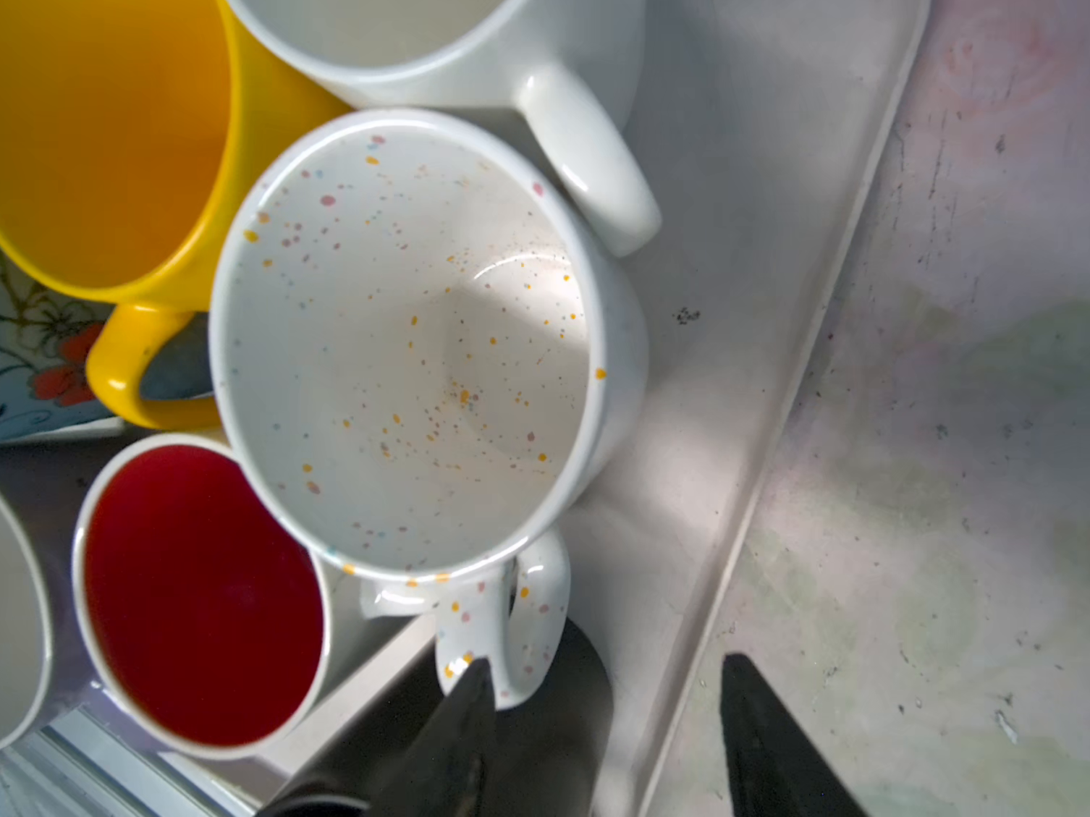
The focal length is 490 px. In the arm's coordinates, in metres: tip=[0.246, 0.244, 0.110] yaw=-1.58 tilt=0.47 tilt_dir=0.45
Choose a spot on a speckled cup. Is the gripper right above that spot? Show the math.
Speckled cup: pixel (407, 340)
Spot straight below the gripper: (652, 529)
Offset right in the image ≈ -0.079 m
Offset up in the image ≈ 0.066 m
Image right, in the arm's axes = (cos(yaw), sin(yaw)) = (cos(-1.58), sin(-1.58)) = (-0.009, -1.000)
Image up, in the arm's axes = (-sin(yaw), cos(yaw)) = (1.000, -0.009)
Move = offset right · image right + offset up · image up = -0.079 · (-0.009, -1.000) + 0.066 · (1.000, -0.009) = (0.067, 0.078) m
New position = tip + move = (0.246, 0.244) + (0.067, 0.078) = (0.313, 0.322) m
Distance to move = √(0.067² + 0.078²) = 0.103 m
Lined up (within 0.02 m)? 0.103 ≥ 0.02, so no
